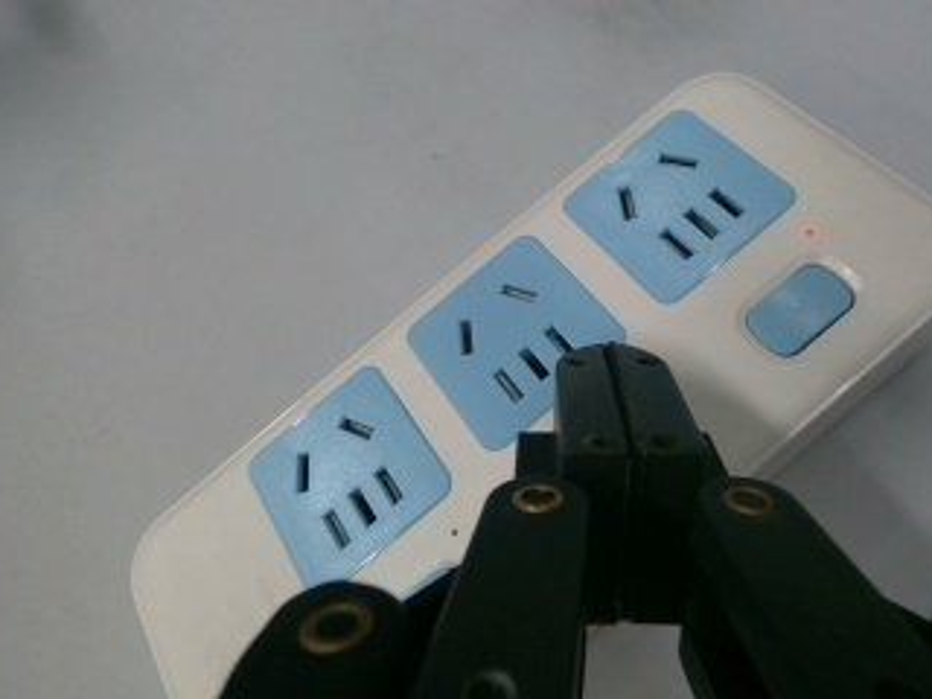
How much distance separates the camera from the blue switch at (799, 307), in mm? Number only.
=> 111
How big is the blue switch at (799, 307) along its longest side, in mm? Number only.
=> 18
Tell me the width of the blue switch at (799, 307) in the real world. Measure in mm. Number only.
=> 11
